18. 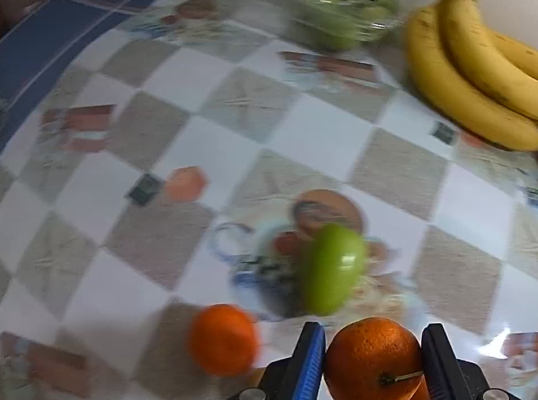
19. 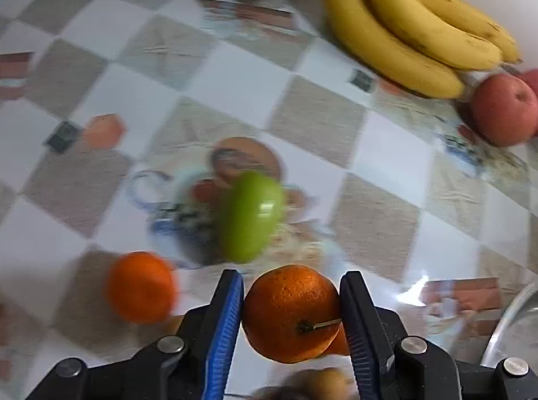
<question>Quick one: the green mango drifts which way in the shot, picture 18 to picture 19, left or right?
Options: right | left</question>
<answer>left</answer>
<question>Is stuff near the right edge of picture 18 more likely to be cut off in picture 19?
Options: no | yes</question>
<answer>no</answer>
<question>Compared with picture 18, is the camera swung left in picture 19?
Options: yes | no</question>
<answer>no</answer>
